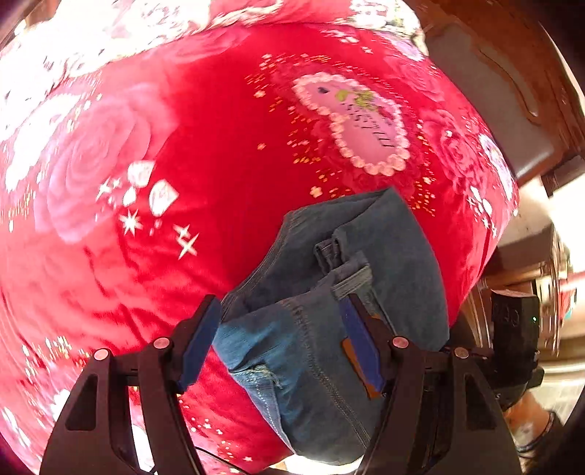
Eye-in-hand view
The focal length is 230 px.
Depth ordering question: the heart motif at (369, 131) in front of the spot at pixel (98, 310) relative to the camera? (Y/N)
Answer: N
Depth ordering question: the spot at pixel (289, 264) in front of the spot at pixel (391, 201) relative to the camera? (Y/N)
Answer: Y
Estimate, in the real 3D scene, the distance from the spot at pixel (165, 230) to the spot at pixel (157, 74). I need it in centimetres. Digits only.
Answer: 29.5
